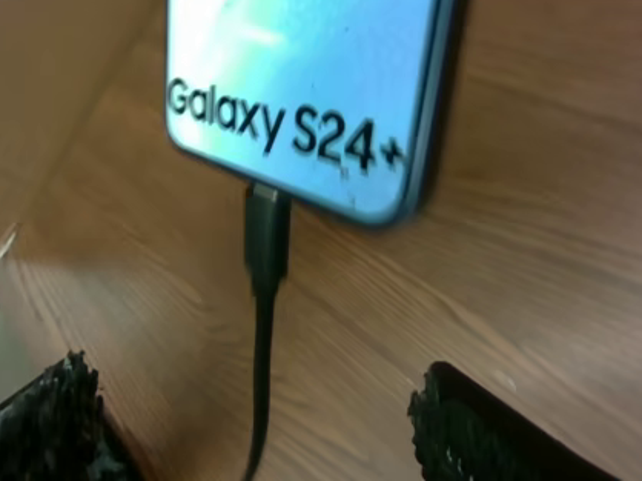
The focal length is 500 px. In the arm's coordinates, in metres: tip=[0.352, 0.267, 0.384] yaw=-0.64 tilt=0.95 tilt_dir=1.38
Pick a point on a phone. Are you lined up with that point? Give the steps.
Phone: pixel (317, 11)
Going straight down, the gripper lands at: (512, 405)
Gap right in the image ≈ 0.026 m (measured parallel to the ground, though from here the point appears left of the landing spot)
Gap up in the image ≈ 0.058 m
Image right, in the arm's axes = (cos(yaw), sin(yaw)) = (cos(-0.64), sin(-0.64)) = (0.802, -0.597)
Image up, in the arm's axes = (-sin(yaw), cos(yaw)) = (0.597, 0.802)
Move = gap right × image right + gap up × image up = 0.026 × (0.802, -0.597) + 0.058 × (0.597, 0.802) = (0.055, 0.031) m
Goal = tip + move = (0.352, 0.267) + (0.055, 0.031) = (0.407, 0.298) m
Length of the move = √(0.055² + 0.031²) = 0.063 m
Lined up (within 0.02 m)? 0.063 ≥ 0.02, so no
